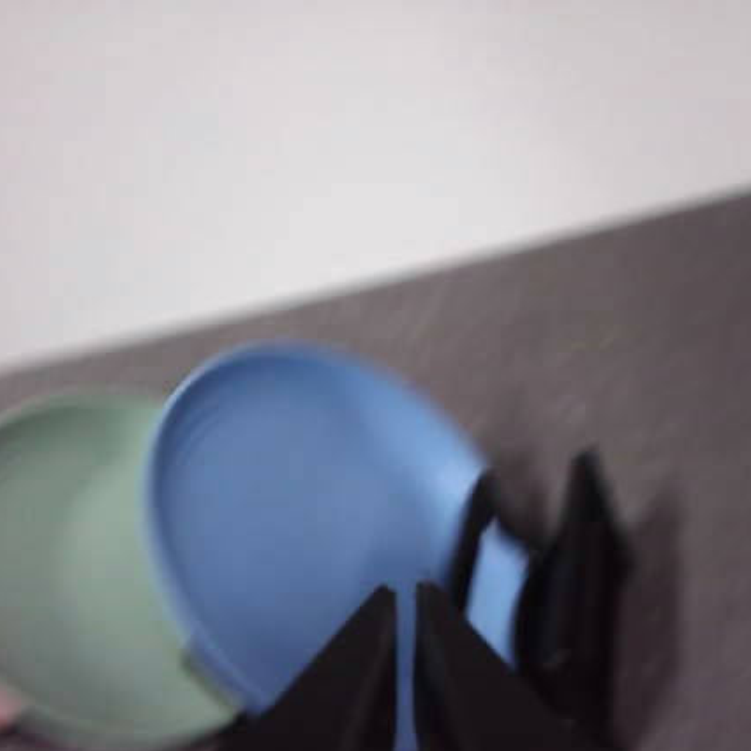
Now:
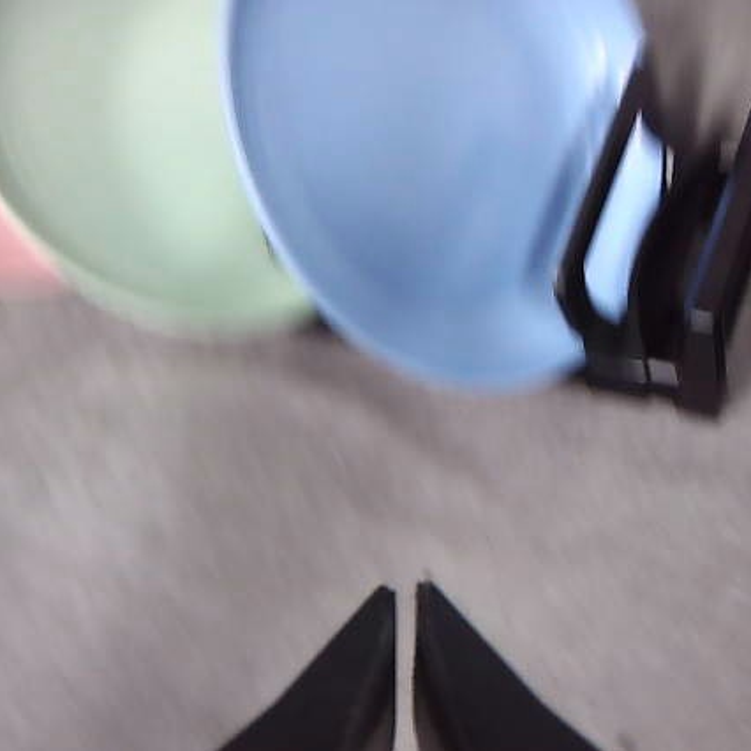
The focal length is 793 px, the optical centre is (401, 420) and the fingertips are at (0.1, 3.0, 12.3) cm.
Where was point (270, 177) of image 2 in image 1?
[193, 588]
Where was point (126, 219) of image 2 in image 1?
[75, 653]
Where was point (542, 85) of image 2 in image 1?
[414, 506]
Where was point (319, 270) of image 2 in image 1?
[236, 657]
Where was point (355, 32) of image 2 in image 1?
[265, 475]
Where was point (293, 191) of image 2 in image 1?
[213, 599]
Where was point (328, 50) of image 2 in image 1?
[245, 488]
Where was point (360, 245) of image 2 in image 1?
[273, 635]
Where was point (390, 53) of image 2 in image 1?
[292, 488]
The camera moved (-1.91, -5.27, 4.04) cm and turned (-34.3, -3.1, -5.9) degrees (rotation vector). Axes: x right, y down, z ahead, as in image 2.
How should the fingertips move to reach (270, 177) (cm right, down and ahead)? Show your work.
Same point in image 1: (193, 588)
Lens distortion: small
Without the rotation = (193, 588) rotated by (34.3, 3.1, 5.9) degrees = (237, 74)
Disparity in y = 74 - 177 = -103 px
Pixels from centre = 74 - 420 = -346 px
Depth = (focal length * move down - pixels from centre * move ahead) / disparity = (793 * (-5.27) - (-346) * 4.04) / (-103) = (-4179.11 - (-1397.84)) / (-103) = -2781.27 / (-103) = 27.0 cm
Right of the camera = (x - centre x) * depth / focal length = (270 - 401) * 27.0 / 793 = -4.5 cm
Down from the camera = (y - centre y) * depth / focal length = (177 - 420) * 27.0 / 793 = -8.3 cm
From the fingertips = (right, down, depth) - fingertips = (-4.5, -8.3, 27.0) - (0.1, 3.0, 12.3) = (-4.6, -11.3, 14.7) cm
Between the fingers? no
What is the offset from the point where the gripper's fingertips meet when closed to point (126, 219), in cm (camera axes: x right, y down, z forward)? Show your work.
Same point in image 1: (75, 653)
Lens distortion: small
Without the rotation = (75, 653) rotated by (34.3, 3.1, 5.9) degrees = (122, 131)
Disparity in y = 131 - 219 = -88 px
Pixels from centre = 131 - 420 = -289 px
Depth = (focal length * move down - pixels from centre * move ahead) / disparity = (793 * (-5.27) - (-289) * 4.04) / (-88) = (-4179.11 - (-1167.56)) / (-88) = -3011.55 / (-88) = 34.2 cm
Right of the camera = (x - centre x) * depth / focal length = (126 - 401) * 34.2 / 793 = -11.9 cm
Down from the camera = (y - centre y) * depth / focal length = (219 - 420) * 34.2 / 793 = -8.7 cm
From the fingertips = (right, down, depth) - fingertips = (-11.9, -8.7, 34.2) - (0.1, 3.0, 12.3) = (-12.0, -11.7, 21.9) cm
Between the fingers? no
